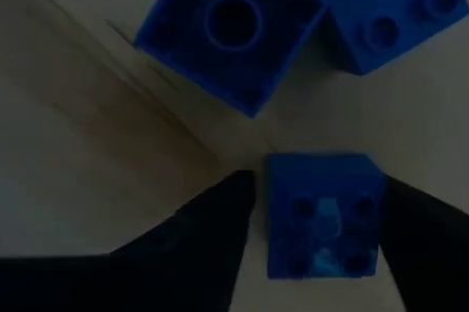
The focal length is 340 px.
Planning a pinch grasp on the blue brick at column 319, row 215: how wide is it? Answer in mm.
Approx. 29 millimetres.

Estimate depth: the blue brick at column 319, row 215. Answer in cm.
Approx. 8.6 centimetres.

